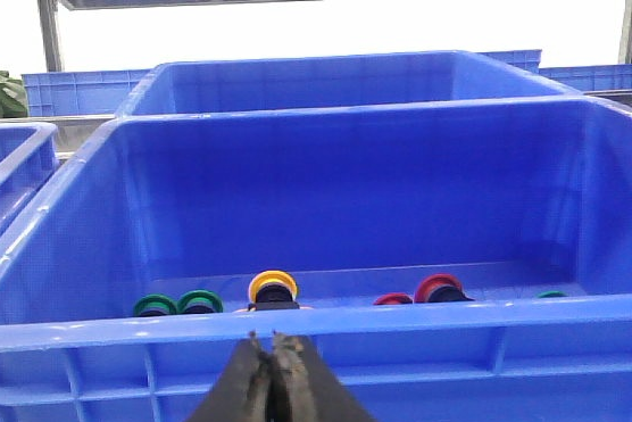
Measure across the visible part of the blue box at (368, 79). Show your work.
Actual size ≈ 42.8 cm
Edge pixels: (133, 90), (529, 73)
Size in the image = sqrt((529 - 133)^2 + (90 - 73)^2) = 396 px
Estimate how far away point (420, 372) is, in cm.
21.7
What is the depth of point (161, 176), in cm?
49.5
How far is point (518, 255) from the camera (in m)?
0.549
